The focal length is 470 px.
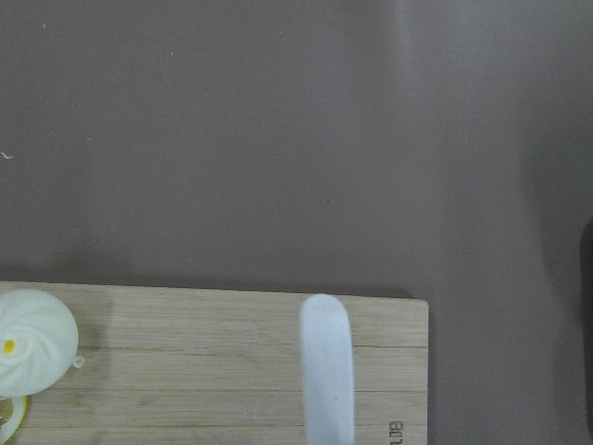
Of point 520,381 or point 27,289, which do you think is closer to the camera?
point 27,289

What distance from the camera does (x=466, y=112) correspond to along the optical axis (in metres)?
0.381

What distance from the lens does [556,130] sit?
39.7cm

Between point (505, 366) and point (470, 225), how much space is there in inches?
4.41

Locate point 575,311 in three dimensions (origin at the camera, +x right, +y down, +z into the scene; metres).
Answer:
(0.228, 0.073, 0.379)

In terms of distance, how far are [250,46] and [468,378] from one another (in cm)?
29.9

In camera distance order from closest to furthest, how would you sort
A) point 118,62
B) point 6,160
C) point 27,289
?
1. point 27,289
2. point 6,160
3. point 118,62

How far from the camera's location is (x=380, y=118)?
1.198 ft

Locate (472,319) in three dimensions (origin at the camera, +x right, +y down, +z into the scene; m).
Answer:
(0.136, 0.075, 0.360)

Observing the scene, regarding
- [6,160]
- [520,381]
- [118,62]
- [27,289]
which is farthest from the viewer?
[520,381]

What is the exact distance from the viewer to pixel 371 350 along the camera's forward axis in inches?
12.86

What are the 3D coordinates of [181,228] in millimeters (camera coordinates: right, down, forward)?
(-80, 4, 324)

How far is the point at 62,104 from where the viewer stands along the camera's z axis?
0.318 meters

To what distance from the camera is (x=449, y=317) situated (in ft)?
1.170

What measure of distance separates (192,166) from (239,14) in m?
0.122

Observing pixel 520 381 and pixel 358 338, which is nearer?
pixel 358 338

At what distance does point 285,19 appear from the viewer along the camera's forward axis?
359 millimetres

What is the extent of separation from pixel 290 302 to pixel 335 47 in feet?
0.654

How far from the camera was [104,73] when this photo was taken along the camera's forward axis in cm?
32.6

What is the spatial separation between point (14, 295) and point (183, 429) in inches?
5.08

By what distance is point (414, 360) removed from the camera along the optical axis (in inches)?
13.08

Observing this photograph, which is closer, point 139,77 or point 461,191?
point 139,77

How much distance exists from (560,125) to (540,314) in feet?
0.532
